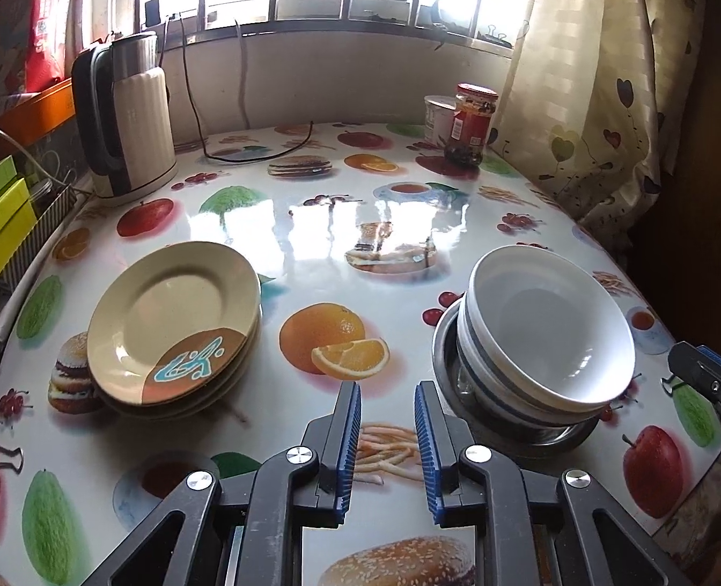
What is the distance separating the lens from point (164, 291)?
0.233 metres

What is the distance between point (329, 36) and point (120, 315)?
0.601 meters

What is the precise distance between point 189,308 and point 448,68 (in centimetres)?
68.7

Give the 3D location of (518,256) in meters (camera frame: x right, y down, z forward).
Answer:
(0.099, -0.024, 0.191)

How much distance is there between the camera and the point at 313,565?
133 mm

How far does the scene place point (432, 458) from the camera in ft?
0.251

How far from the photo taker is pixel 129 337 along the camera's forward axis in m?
0.202

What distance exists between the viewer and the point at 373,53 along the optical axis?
536 mm

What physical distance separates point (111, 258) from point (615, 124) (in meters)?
0.936

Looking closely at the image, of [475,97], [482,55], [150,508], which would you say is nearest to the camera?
[150,508]

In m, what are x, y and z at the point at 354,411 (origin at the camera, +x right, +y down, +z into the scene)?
(-0.002, 0.038, 0.101)

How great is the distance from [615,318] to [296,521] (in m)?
0.206

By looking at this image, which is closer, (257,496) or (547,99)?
(257,496)

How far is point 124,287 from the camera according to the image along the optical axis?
8.88 inches

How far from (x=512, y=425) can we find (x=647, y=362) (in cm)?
22.8

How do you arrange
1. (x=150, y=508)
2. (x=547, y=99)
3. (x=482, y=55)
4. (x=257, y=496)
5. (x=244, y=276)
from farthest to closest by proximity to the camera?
1. (x=482, y=55)
2. (x=547, y=99)
3. (x=244, y=276)
4. (x=150, y=508)
5. (x=257, y=496)

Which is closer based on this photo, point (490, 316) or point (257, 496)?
point (257, 496)

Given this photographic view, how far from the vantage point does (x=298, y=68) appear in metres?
0.533

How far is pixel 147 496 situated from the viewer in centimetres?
14.6

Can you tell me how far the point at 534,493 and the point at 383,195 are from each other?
37.9 cm

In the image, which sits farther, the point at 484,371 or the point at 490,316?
the point at 490,316

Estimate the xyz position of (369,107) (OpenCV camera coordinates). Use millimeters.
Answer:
(12, -393, 618)

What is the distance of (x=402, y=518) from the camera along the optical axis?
0.155 m
